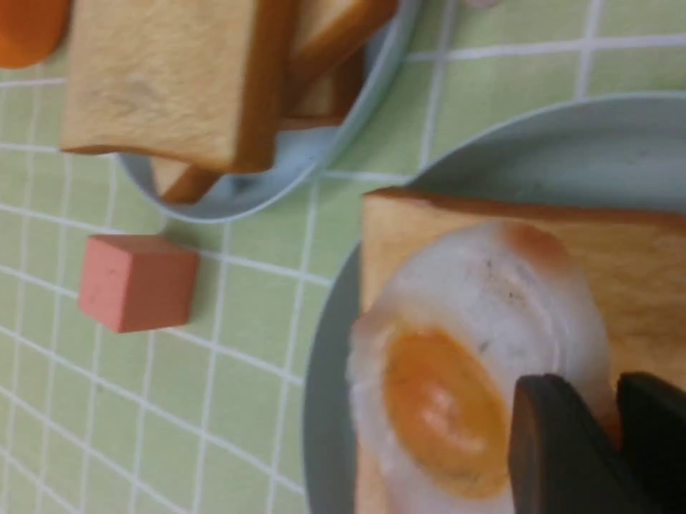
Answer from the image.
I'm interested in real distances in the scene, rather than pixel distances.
### Point (103,340) and point (291,143): distance?
Around 15.6cm

### Kindly provide the distance between point (527,188) and point (301,234).
Around 8.9cm

### depth of point (301,234)
Around 24.0cm

### what is distance of point (619,193) to the camera
Around 16.7cm

### What is the distance between the camera and point (291,143)?
Around 24.4cm

### Checking: how far is point (489,297) from my camera right now?
Around 12.5cm

### How far back from the lens is point (527,188)?
Around 18.3cm

### Is point (12,140) in excess of 67cm from the lens?
No

